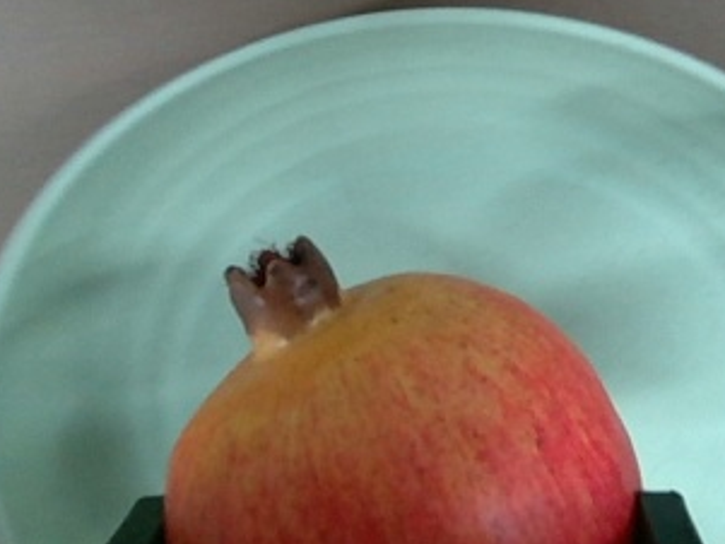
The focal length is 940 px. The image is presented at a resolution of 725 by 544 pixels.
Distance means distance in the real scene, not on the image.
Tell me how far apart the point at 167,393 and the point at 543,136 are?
0.114 metres

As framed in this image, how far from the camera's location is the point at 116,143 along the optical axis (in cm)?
20.5

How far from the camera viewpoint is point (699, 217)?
0.650ft

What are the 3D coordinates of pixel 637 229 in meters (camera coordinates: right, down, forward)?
(0.062, -0.009, 0.204)

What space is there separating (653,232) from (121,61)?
4.93 inches

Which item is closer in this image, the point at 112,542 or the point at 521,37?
the point at 112,542

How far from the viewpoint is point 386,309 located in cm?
14.4

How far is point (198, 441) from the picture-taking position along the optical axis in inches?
5.71

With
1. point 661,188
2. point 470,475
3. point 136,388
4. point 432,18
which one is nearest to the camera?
point 470,475

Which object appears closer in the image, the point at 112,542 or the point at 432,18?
the point at 112,542

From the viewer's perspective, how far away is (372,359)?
0.136m

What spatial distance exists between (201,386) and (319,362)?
0.107 meters

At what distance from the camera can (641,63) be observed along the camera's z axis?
0.174m

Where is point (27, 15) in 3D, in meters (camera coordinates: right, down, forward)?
(-0.073, -0.057, 0.210)

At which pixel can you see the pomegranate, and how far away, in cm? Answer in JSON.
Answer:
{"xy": [401, 516], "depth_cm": 12.7}

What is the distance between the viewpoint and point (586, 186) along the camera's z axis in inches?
7.93

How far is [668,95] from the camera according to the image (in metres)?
0.179

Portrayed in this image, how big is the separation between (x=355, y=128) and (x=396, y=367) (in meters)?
0.080
